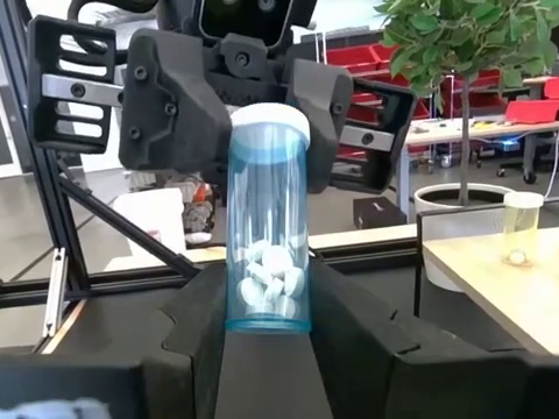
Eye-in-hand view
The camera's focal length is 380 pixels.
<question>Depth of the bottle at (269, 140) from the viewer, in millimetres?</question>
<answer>It's about 110 mm away.</answer>
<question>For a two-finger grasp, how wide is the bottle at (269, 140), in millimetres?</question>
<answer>roughly 22 mm</answer>
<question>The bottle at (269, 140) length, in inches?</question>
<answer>Roughly 2.6 in.</answer>
